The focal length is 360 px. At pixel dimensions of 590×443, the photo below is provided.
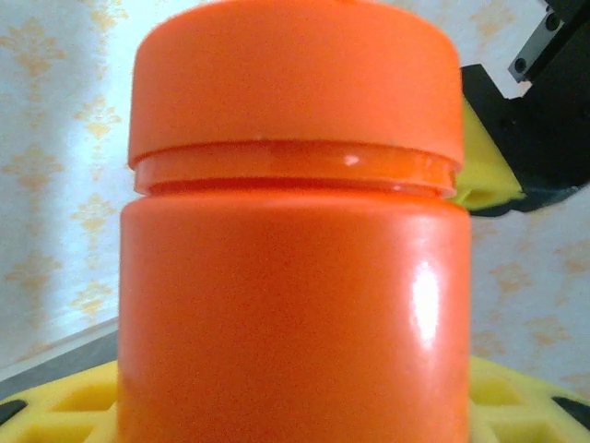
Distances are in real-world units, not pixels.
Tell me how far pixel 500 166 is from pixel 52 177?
456mm

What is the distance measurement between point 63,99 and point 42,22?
0.075m

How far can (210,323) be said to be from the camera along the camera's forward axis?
1.91 inches

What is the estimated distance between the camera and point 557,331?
544mm

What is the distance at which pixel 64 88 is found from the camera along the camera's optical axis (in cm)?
40.1

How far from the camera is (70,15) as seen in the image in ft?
1.266

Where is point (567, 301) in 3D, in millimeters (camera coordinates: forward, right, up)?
(532, 410, -117)

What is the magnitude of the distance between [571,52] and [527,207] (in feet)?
0.180

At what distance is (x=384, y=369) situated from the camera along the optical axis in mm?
48

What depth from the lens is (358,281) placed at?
0.047m

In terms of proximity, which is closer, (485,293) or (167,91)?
(167,91)

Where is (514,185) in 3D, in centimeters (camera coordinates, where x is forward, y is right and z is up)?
(12.8, 8.0, 1.3)

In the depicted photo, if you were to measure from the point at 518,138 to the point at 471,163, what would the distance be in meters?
0.025

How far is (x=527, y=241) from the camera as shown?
54.5cm

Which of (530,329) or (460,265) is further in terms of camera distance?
(530,329)

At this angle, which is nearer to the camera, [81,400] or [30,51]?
[81,400]

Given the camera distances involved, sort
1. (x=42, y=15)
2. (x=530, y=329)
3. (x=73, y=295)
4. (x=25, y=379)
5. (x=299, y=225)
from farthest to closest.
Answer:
(x=530, y=329), (x=73, y=295), (x=25, y=379), (x=42, y=15), (x=299, y=225)

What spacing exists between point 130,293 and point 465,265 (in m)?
0.053

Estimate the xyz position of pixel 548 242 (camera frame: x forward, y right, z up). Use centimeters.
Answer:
(53.2, 38.1, -2.9)

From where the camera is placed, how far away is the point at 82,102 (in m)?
0.423

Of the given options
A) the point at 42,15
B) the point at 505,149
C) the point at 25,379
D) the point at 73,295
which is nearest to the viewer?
the point at 505,149

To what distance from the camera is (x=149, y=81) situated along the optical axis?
55 millimetres

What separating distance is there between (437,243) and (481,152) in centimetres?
10.0
